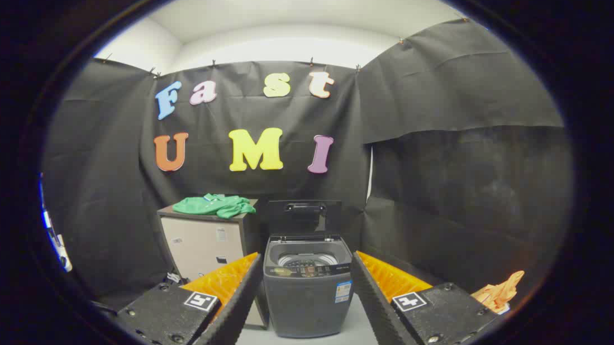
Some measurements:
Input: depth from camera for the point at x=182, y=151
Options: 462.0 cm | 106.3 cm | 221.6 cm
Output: 106.3 cm
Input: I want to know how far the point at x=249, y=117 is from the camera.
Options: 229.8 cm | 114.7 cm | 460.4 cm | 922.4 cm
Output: 114.7 cm
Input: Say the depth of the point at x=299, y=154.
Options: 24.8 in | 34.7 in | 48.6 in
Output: 48.6 in
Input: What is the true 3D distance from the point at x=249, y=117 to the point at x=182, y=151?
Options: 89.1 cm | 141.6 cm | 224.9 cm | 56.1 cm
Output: 56.1 cm
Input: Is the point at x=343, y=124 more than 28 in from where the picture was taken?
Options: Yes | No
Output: Yes
